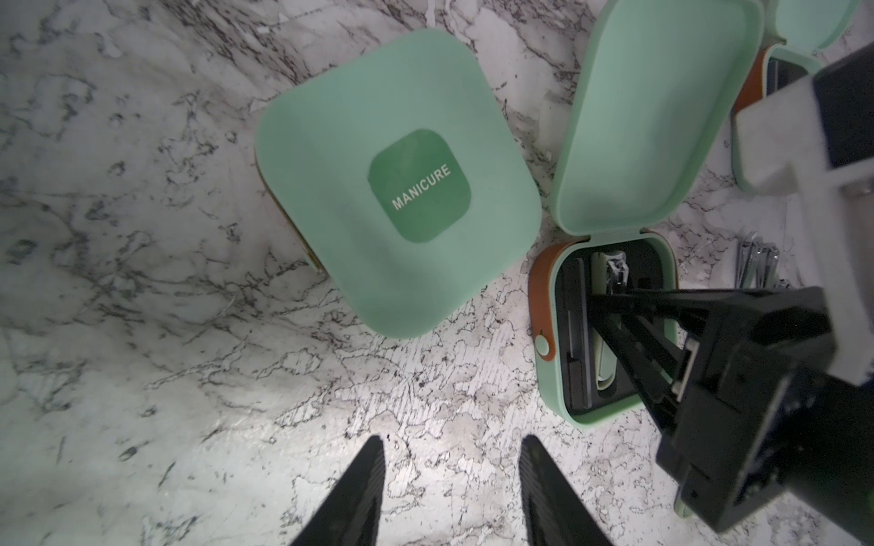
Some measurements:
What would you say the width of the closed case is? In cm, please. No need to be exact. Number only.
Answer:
10
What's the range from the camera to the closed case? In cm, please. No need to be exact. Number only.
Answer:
13
